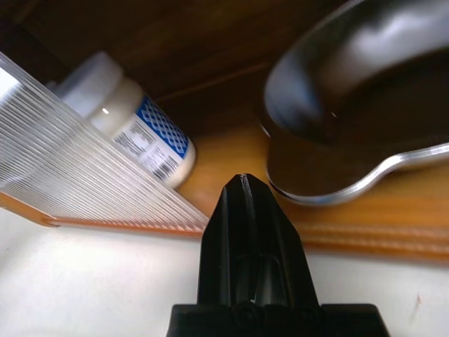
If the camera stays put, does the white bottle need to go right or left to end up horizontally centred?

right

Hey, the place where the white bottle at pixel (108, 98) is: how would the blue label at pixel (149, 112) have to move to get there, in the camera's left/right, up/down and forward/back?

left 1.9 cm / up 0.4 cm / back 2.1 cm

